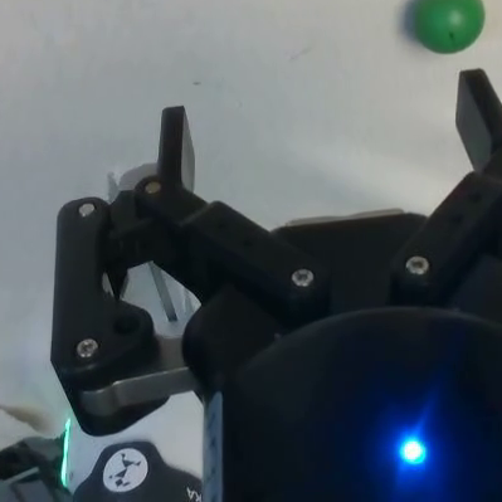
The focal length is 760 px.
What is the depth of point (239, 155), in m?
0.573
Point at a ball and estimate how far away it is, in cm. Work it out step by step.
Pixel: (447, 18)
Opposite edges: (403, 16), (485, 16)
Apparent size = 485 − 403 = 82 px
Real size ≈ 5.4 cm
Distance from the camera = focal length × real size ÷ apparent size = 760 × 5.4 ÷ 82 = 50.0 cm
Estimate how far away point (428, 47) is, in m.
0.481
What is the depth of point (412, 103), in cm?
54.5
